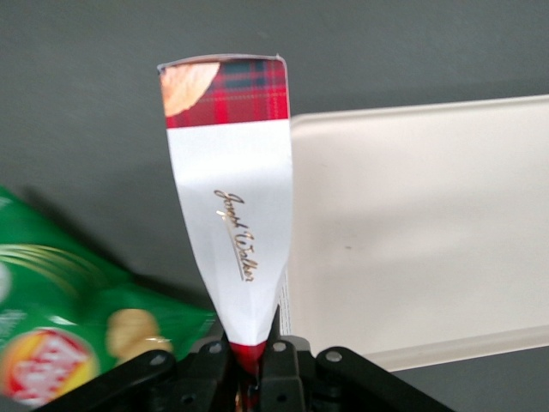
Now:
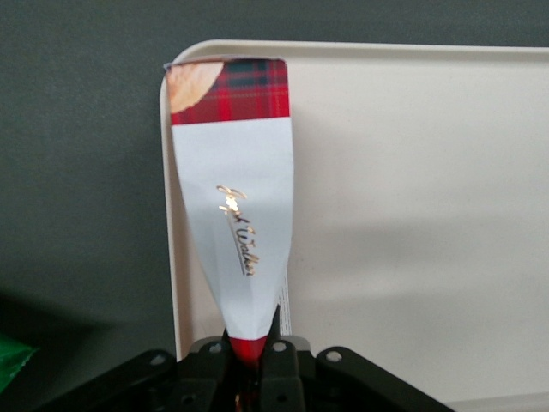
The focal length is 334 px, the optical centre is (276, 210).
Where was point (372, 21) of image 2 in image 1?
[404, 92]
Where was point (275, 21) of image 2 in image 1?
[342, 99]
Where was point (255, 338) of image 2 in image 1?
moved
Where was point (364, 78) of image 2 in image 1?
[401, 129]
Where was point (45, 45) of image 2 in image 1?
hidden
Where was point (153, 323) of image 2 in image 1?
hidden
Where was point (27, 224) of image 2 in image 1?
hidden
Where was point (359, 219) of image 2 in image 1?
[403, 221]
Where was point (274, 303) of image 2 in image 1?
moved
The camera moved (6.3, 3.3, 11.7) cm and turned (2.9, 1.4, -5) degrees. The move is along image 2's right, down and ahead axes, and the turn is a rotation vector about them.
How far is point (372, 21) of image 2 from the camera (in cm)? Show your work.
In image 1: (404, 92)
Lens distortion: small
Without the rotation = (404, 92) rotated by (-2.9, -1.4, 5) degrees = (402, 123)
Shift in y = 123 - 21 = 102 px
Pixels from centre = 123 - 210 = -87 px
Depth = (focal length * move down - pixels from centre * move ahead) / shift = (334 * 3.3 - (-87) * 11.7) / 102 = (1102.2 - (-1017.9)) / 102 = 2120.1 / 102 = 20.8 cm
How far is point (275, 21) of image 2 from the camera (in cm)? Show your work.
In image 1: (342, 99)
Lens distortion: small
Without the rotation = (342, 99) rotated by (-2.9, -1.4, 5) degrees = (341, 124)
Shift in y = 124 - 21 = 103 px
Pixels from centre = 124 - 210 = -86 px
Depth = (focal length * move down - pixels from centre * move ahead) / shift = (334 * 3.3 - (-86) * 11.7) / 103 = (1102.2 - (-1006.2)) / 103 = 2108.4 / 103 = 20.5 cm
